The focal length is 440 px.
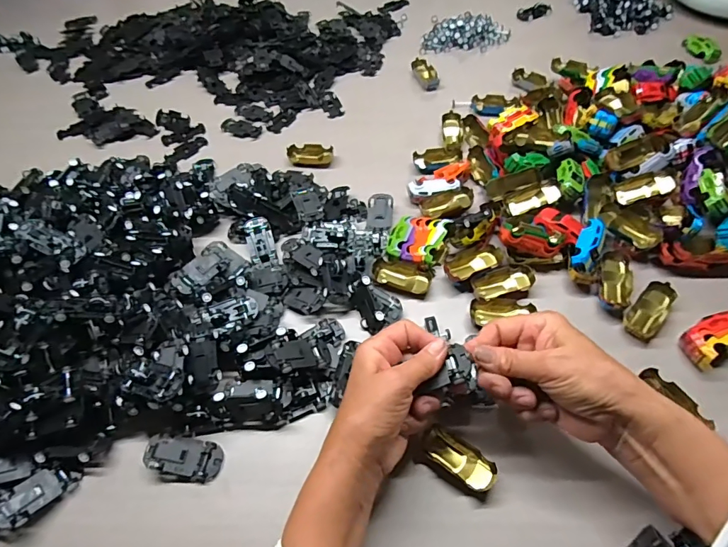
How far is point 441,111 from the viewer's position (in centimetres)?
64.8

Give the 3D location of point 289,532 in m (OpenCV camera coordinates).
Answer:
(-0.050, 0.174, 0.294)

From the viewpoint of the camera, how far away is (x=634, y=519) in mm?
342

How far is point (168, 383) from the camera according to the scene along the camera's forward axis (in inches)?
14.89

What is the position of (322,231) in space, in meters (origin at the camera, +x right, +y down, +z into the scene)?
(-0.048, -0.049, 0.512)

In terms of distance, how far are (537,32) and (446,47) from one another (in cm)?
16.4

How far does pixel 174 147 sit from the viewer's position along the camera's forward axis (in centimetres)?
64.9

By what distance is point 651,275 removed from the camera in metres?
0.463

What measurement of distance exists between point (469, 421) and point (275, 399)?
0.580ft

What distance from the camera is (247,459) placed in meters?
0.394

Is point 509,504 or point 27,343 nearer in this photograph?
point 509,504

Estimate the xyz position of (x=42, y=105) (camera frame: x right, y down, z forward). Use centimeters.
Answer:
(-54.3, -28.3, 74.0)

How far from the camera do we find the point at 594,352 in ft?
1.031

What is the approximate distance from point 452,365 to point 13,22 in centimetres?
117.4

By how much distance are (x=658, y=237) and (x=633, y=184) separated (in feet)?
0.273

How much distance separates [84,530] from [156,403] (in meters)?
0.125

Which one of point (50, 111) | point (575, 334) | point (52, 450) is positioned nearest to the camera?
point (575, 334)

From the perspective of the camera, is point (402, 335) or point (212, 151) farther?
point (212, 151)

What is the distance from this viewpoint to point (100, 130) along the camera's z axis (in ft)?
2.206

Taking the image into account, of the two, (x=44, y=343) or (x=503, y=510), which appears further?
(x=44, y=343)

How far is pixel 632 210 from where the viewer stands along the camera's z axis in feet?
1.612

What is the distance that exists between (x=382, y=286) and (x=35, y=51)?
85.0 centimetres

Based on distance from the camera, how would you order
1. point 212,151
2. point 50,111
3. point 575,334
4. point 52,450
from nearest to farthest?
point 575,334
point 52,450
point 212,151
point 50,111
